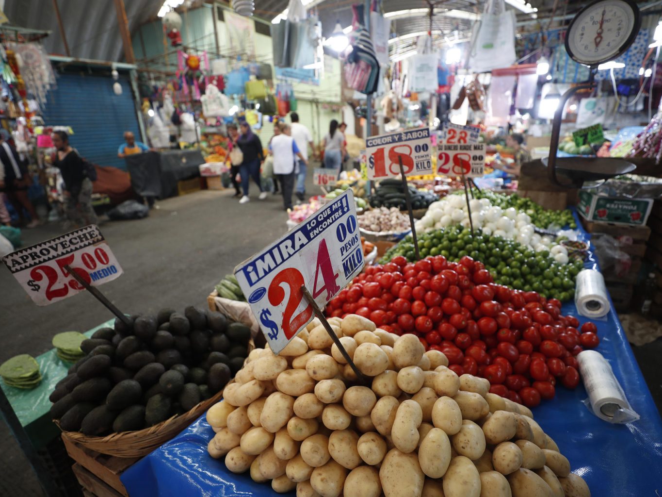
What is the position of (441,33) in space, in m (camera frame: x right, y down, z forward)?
(3.60, -7.04, 11.81)

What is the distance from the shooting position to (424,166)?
8.89ft

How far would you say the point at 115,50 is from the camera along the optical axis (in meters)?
14.9

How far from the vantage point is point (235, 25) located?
11359 millimetres

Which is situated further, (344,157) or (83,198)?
(344,157)

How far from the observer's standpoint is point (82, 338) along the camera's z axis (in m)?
2.37

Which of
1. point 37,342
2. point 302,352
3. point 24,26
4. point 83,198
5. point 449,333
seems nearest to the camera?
point 302,352

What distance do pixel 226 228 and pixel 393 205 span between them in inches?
152

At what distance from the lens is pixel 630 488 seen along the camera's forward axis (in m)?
1.32

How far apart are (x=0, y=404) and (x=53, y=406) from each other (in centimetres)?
24

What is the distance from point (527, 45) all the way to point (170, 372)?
13775 millimetres

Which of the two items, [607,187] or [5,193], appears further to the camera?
[5,193]

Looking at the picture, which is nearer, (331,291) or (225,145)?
(331,291)

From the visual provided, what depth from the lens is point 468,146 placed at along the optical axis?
3.06 metres

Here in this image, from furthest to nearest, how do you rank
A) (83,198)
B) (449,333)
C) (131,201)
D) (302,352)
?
(131,201), (83,198), (449,333), (302,352)

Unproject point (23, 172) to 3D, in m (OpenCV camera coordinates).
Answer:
(-6.37, -1.58, 7.35)

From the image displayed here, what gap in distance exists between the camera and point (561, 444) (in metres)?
1.51

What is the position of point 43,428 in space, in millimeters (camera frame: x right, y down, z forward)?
(-1525, 955, 1886)

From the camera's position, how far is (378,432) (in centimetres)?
117

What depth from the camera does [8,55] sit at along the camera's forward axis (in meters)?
6.96

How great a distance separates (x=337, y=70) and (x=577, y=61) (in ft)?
72.5

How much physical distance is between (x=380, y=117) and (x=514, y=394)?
38.9 feet

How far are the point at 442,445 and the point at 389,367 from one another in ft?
1.01
